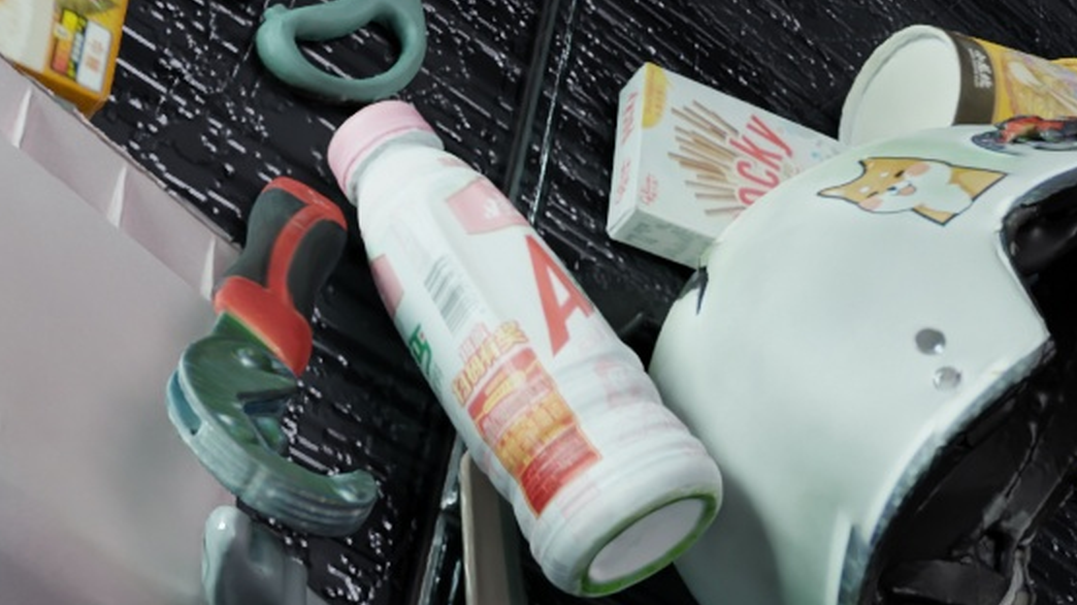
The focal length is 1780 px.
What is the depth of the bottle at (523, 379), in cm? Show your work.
Edge pixels: (343, 122), (663, 569)
True size ≈ 19.5 cm
Size in pixels = √((663 − 343)² + (569 − 122)²) = 550 px
Distance from the camera = focal length × true size / size in pixels = 1780 × 19.5 / 550 = 63.1 cm
